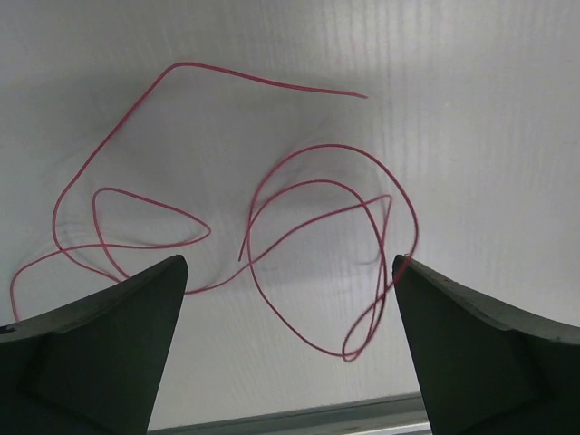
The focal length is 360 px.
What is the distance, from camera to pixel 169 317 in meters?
0.130

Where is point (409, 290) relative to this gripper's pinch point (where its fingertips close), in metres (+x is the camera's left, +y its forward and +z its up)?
(-0.045, -0.019, -0.008)

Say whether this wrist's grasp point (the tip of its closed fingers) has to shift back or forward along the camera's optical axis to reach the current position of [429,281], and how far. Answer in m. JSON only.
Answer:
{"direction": "back", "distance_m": 0.038}

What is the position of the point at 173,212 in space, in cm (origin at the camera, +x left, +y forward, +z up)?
(5.7, 17.2, 0.5)

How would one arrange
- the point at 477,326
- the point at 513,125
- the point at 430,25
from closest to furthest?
the point at 477,326
the point at 430,25
the point at 513,125

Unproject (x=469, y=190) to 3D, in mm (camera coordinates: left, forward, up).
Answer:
(-87, 173, 16)

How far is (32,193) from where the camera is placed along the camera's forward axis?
164 mm

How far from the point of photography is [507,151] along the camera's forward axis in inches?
6.45

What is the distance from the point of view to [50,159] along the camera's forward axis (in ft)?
0.512

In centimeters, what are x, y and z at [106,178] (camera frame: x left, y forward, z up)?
(8.5, 16.2, 2.1)

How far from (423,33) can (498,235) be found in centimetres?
11.1

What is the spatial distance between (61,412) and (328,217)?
0.131 m

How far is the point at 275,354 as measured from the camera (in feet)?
0.742

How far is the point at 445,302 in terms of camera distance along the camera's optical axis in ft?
0.325

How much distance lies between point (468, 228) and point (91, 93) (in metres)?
0.187

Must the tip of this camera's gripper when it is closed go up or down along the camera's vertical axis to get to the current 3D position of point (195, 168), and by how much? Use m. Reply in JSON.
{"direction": "up", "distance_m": 0.042}

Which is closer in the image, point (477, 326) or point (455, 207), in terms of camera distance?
point (477, 326)

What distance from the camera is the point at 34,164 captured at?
15.7 cm

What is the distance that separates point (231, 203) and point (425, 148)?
0.307 feet

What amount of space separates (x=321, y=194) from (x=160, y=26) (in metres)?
0.095

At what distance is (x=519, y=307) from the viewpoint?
215 millimetres

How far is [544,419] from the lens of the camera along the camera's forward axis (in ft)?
0.210

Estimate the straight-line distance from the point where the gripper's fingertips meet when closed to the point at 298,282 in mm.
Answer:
50

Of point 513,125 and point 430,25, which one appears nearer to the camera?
point 430,25

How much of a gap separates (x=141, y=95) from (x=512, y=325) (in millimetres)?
149

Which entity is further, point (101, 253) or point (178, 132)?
point (101, 253)

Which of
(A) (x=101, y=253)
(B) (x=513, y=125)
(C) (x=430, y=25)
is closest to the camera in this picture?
(C) (x=430, y=25)
